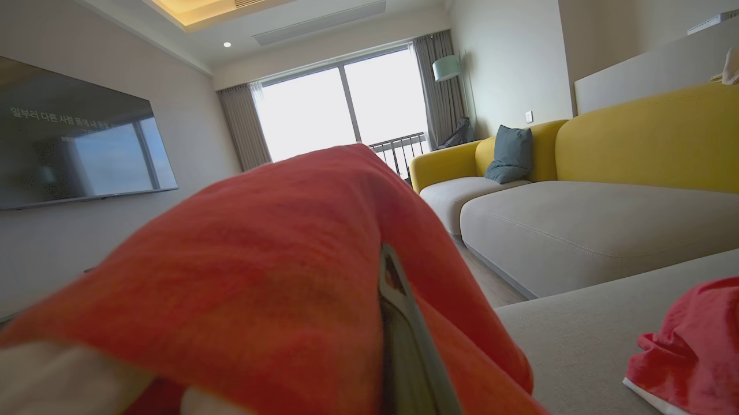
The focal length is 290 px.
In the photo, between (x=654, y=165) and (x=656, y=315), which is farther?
(x=654, y=165)

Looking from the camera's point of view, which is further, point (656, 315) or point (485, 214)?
point (485, 214)

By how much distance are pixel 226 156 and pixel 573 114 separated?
309.2 centimetres

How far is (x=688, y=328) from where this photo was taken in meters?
0.281

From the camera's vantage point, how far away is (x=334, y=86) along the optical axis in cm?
351.4

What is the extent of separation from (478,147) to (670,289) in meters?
2.220

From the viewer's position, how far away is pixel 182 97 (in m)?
2.594

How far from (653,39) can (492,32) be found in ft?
4.022

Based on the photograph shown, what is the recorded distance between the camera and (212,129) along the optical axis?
2.970m

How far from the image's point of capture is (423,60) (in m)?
3.348

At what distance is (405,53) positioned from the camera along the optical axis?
3482mm

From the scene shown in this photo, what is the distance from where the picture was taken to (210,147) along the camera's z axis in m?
2.838

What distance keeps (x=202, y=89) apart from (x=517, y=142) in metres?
3.043

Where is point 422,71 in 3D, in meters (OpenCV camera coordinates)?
(0.632, -1.581, 3.356)

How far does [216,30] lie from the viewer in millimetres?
2736

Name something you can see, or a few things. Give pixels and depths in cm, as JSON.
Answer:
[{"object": "grey fabric seat cushion", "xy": [577, 334], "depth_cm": 38.3}, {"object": "yellow sofa", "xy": [634, 132], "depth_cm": 102.3}]

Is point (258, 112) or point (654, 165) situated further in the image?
point (258, 112)

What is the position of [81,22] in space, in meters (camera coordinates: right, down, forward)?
(-1.860, -1.192, 1.737)
